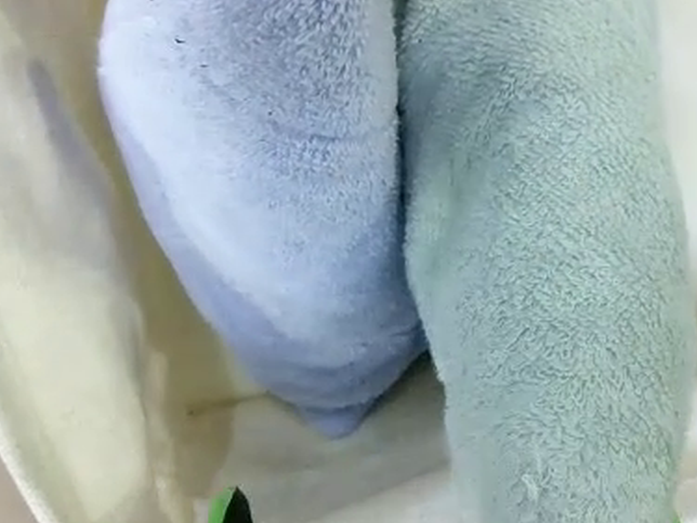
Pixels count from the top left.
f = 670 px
When the point at 140,496 and the mint towel seen at 551,309 are compared by distance to the camera, the closer is the mint towel seen at 551,309.
The depth of the point at 681,86 is 24.0 centimetres.
The distance between the camera and the point at 238,235 comes out to 17.4 centimetres.
The vector from the point at 285,382 to the mint towel seen at 551,309 has a length of 14.6 centimetres.
From the viewpoint of this photo, the point at 285,382 is 24.4 centimetres away.
